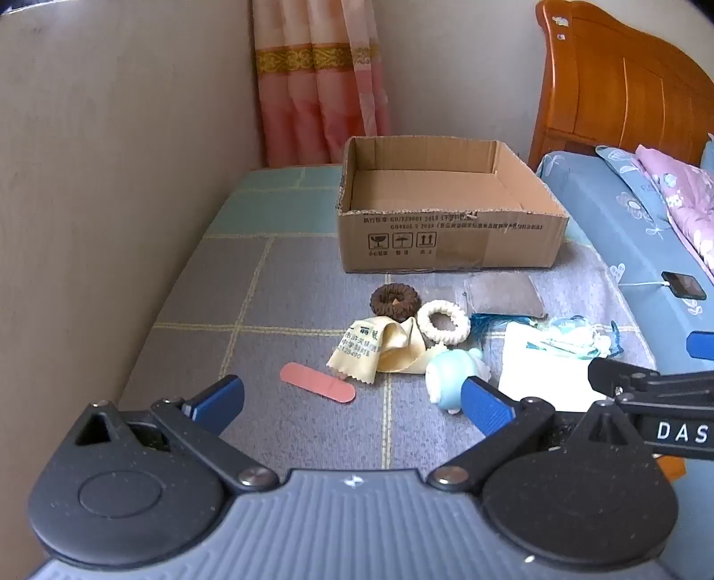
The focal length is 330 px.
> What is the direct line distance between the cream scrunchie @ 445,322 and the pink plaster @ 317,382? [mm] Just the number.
126
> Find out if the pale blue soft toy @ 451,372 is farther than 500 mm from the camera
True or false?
False
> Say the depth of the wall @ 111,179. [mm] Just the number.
253
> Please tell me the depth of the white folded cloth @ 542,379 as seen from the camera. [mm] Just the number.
251
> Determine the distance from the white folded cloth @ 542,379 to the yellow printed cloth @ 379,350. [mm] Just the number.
148
